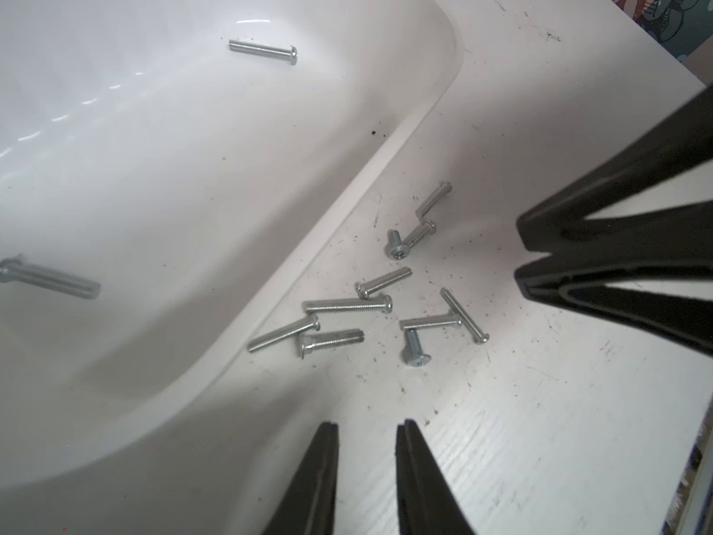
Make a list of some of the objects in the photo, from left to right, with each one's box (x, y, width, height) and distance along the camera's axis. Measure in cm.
1. silver metal screw: [229, 39, 69, 26], 20.4 cm
2. silver metal screw: [247, 314, 73, 39], 14.4 cm
3. silver metal screw: [298, 329, 67, 29], 13.8 cm
4. silver metal screw: [303, 295, 90, 18], 15.7 cm
5. silver metal screw: [355, 267, 57, 33], 15.7 cm
6. silver metal screw: [387, 229, 22, 31], 16.9 cm
7. silver metal screw: [399, 313, 64, 18], 16.6 cm
8. silver metal screw: [402, 218, 34, 32], 18.0 cm
9. silver metal screw: [405, 330, 26, 37], 15.2 cm

